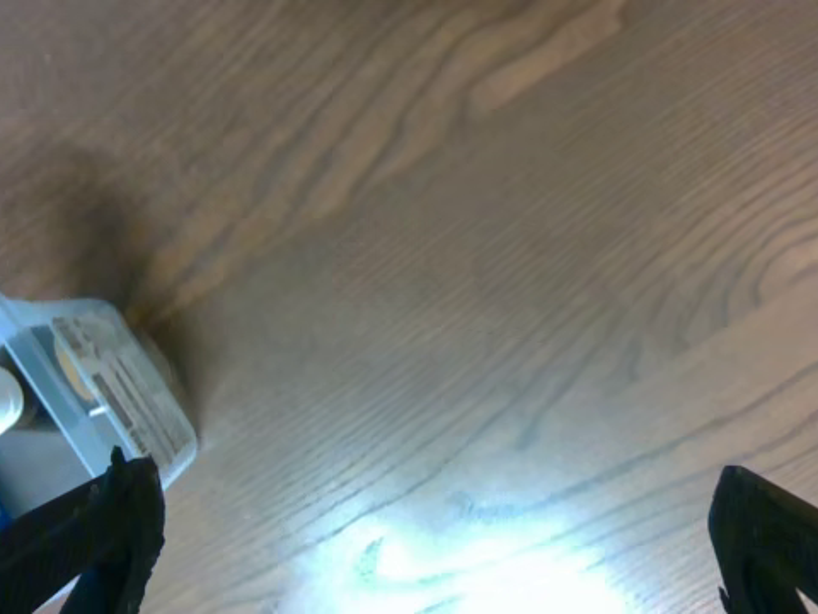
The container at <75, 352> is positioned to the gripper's left.
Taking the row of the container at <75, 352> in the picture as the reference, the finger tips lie below it.
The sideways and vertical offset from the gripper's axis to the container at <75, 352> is 168 mm left and 54 mm down.
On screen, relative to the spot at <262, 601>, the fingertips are higher.
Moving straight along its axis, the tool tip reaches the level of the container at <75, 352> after 149 mm.
